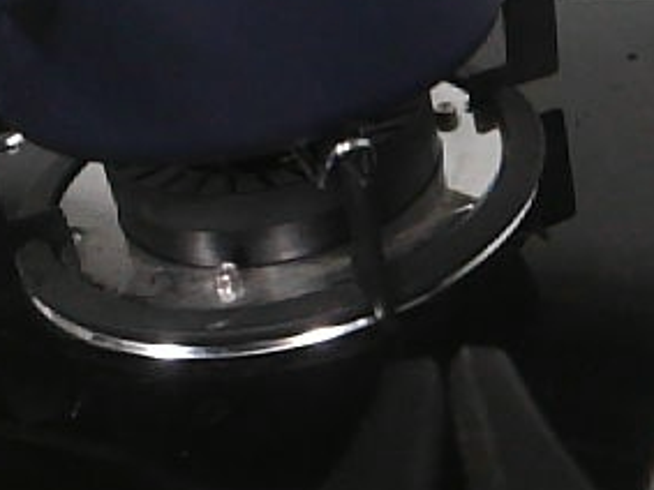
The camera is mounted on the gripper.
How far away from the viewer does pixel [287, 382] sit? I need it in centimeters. Estimated at 31.4 centimeters.
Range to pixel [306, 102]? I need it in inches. Close to 11.2 inches.
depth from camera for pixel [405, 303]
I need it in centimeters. About 32.3 centimeters from the camera.
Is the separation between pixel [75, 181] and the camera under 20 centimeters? No
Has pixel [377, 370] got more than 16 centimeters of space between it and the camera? Yes
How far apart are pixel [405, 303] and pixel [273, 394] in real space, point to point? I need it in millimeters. approx 44 millimeters
